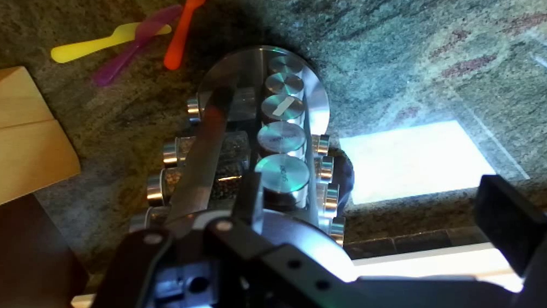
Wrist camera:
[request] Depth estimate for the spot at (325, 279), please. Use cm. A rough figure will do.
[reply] 9 centimetres or so.
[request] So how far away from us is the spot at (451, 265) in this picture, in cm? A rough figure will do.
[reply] Somewhere near 73 centimetres.
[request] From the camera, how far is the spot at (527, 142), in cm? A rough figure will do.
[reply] The depth is 63 centimetres.
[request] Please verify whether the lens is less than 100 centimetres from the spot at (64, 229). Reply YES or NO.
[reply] YES
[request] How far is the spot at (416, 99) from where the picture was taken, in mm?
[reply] Around 593 millimetres.
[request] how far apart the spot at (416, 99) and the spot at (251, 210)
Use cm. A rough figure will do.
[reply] Around 52 centimetres.
